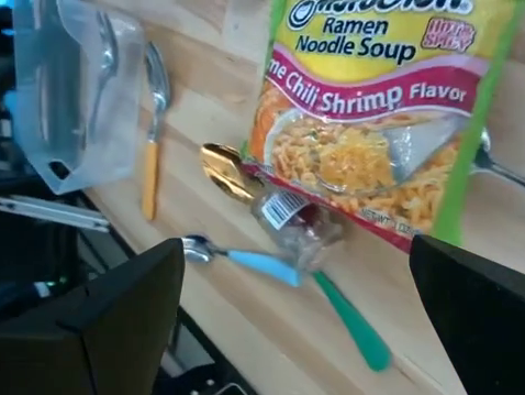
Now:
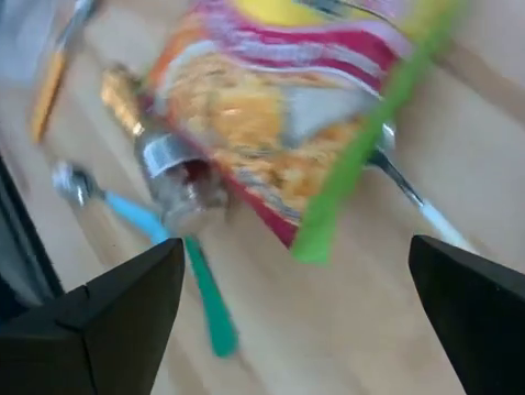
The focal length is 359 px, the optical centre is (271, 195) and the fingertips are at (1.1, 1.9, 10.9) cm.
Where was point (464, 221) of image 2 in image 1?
out of view
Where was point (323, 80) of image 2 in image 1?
[415, 117]
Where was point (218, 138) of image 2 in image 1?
[331, 187]
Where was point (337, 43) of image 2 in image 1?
[418, 82]
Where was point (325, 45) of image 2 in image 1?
[407, 87]
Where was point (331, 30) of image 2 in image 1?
[408, 72]
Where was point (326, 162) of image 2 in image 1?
[440, 184]
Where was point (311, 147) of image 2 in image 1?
[423, 176]
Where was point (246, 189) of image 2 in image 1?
[375, 224]
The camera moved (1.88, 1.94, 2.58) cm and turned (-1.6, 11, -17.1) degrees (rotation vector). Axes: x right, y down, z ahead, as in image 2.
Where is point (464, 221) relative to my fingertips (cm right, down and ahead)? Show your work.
In image 1: out of view, so can't triangulate
Depth by eye ~ 14.5 cm
Right of the camera = (x - centre x) * depth / focal length = (464 - 271) * 14.5 / 359 = 7.8 cm
Down from the camera = (y - centre y) * depth / focal length = (221 - 195) * 14.5 / 359 = 1.1 cm
From the fingertips = (right, down, depth) - fingertips = (7.8, 1.1, 14.5) - (1.1, 1.9, 10.9) = (6.7, -0.8, 3.6) cm
Between the fingers? no
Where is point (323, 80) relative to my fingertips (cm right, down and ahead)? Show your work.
In image 1: (415, 117)
Lens distortion: small
Without the rotation = (415, 117) rotated by (1.6, -11, 17.1) degrees = (358, 145)
Parallax in y = 145 - 80 = 65 px
Pixels from centre = 145 - 195 = -50 px
Depth = (focal length * move down - pixels from centre * move ahead) / parallax = (359 * 1.94 - (-50) * 2.58) / 65 = (696.46 - (-129)) / 65 = 825.46 / 65 = 12.7 cm
Right of the camera = (x - centre x) * depth / focal length = (323 - 271) * 12.7 / 359 = 1.8 cm
Down from the camera = (y - centre y) * depth / focal length = (80 - 195) * 12.7 / 359 = -4.1 cm
From the fingertips = (right, down, depth) - fingertips = (1.8, -4.1, 12.7) - (1.1, 1.9, 10.9) = (0.7, -6.0, 1.8) cm
Between the fingers? no
